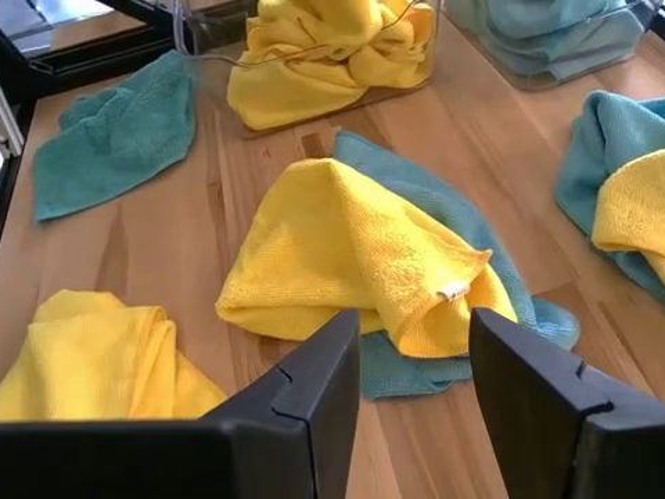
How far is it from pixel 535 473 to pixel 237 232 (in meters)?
0.377

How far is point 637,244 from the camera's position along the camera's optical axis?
0.926 ft

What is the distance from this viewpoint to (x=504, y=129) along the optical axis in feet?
1.402

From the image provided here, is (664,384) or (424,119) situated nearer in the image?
(664,384)

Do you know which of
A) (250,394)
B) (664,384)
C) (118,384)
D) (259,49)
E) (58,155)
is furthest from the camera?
(58,155)

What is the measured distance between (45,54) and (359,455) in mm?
667

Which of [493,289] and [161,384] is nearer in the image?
[493,289]

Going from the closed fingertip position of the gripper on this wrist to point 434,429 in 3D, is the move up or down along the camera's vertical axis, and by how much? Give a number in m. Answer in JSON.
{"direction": "down", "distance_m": 0.100}

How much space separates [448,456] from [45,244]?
422 mm

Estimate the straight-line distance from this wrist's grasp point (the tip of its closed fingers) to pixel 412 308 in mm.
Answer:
164

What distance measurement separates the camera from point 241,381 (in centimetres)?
34.0

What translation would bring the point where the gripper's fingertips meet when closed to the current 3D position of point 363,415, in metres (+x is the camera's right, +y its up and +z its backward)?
(0.000, -0.094, -0.198)

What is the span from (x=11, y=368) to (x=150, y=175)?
0.211 m

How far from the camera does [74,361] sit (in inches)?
13.26

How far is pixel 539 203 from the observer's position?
37.1cm

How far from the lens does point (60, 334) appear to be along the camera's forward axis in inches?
13.79

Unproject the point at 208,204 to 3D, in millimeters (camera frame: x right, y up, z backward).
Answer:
(-119, 44, -452)

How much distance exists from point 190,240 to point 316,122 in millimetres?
182

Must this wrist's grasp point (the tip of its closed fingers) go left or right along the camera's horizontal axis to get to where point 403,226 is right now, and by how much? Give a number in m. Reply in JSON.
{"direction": "right", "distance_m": 0.029}

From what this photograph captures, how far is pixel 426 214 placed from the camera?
0.349m

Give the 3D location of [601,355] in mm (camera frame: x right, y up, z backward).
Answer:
(185, -73, -290)

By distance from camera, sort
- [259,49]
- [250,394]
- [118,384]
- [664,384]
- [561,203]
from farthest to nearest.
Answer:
1. [259,49]
2. [561,203]
3. [118,384]
4. [664,384]
5. [250,394]

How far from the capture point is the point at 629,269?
305 millimetres

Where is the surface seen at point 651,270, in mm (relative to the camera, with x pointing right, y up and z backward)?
(226, -15, -295)

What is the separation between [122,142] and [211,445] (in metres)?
0.526

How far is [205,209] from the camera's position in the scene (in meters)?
0.448
